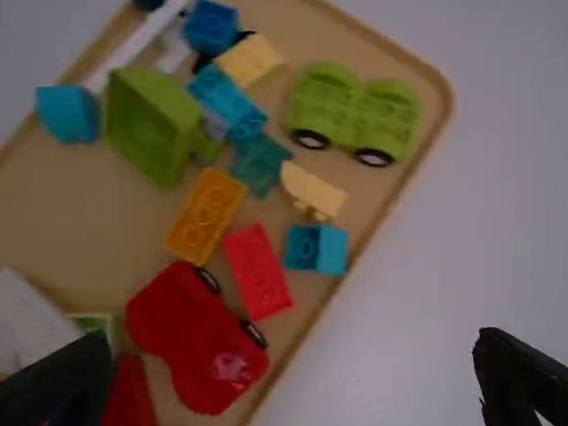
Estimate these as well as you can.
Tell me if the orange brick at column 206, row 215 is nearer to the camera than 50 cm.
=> yep
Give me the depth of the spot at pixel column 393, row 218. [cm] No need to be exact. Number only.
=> 28
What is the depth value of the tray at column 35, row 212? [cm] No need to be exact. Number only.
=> 28
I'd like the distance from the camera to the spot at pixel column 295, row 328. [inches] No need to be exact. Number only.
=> 11
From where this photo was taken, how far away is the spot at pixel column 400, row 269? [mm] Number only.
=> 276
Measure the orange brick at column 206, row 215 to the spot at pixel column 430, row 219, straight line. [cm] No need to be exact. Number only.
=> 17
